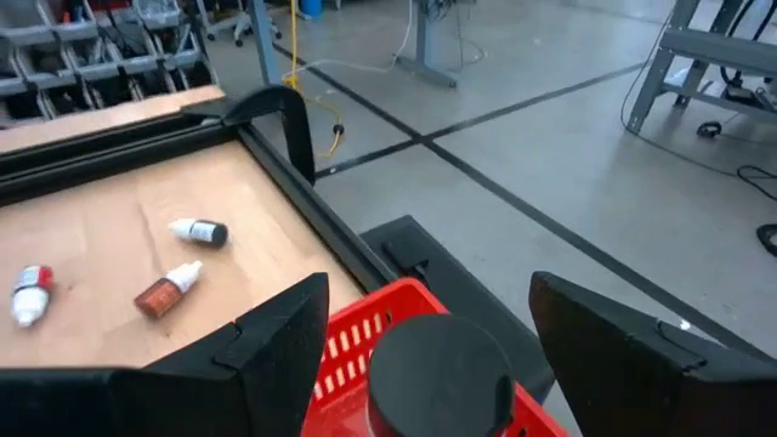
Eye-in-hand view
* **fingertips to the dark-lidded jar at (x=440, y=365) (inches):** 1.1
